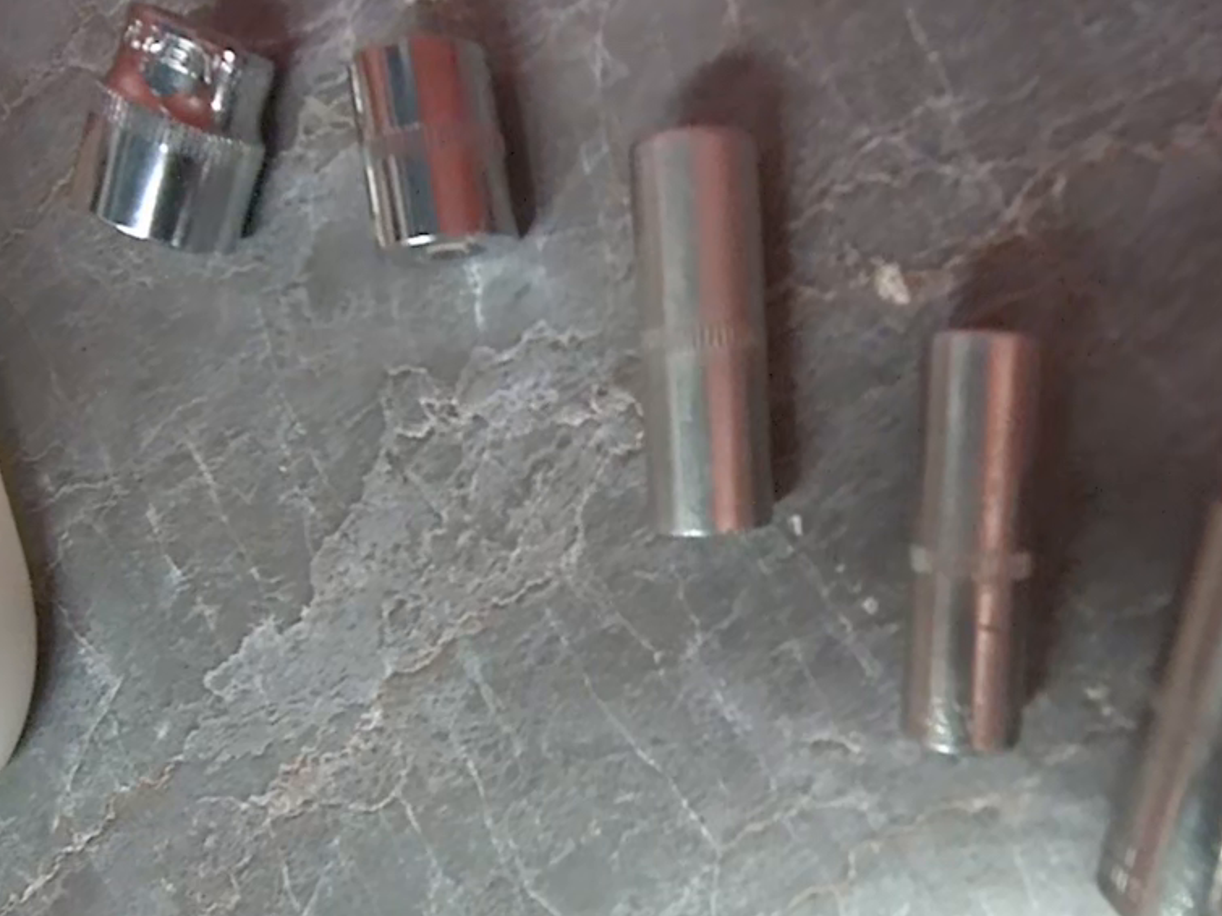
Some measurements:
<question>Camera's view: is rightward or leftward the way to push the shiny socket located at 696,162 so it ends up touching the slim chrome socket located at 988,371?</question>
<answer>rightward</answer>
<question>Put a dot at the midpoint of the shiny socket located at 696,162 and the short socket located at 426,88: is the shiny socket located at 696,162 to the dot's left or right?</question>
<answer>right</answer>
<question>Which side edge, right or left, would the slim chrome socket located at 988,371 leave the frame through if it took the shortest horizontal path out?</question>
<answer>right</answer>
